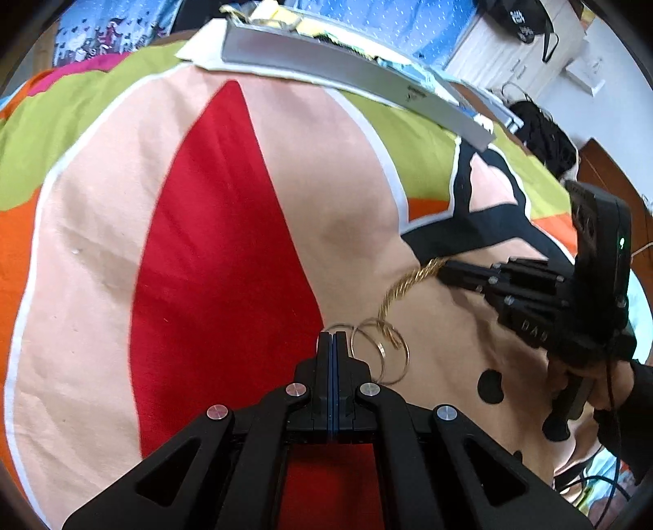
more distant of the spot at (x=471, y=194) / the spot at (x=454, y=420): spot at (x=471, y=194)
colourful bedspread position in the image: (x=229, y=253)
